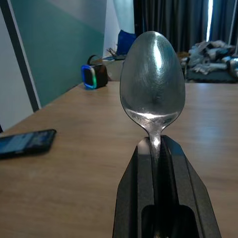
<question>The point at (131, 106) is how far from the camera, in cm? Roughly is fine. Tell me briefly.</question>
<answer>The point at (131, 106) sits 13 cm from the camera.</answer>
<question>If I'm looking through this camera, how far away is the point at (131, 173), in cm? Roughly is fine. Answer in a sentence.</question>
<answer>The range from the camera to the point at (131, 173) is 8 cm.</answer>
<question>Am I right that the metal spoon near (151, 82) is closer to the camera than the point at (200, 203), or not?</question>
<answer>no</answer>
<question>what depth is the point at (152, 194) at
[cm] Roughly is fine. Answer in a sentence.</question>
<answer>From where the picture was taken, the point at (152, 194) is about 7 cm away.</answer>
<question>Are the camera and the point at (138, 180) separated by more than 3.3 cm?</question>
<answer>yes</answer>
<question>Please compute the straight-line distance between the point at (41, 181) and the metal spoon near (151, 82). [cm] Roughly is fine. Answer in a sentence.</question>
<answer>The segment joining the point at (41, 181) and the metal spoon near (151, 82) has a length of 25 cm.</answer>
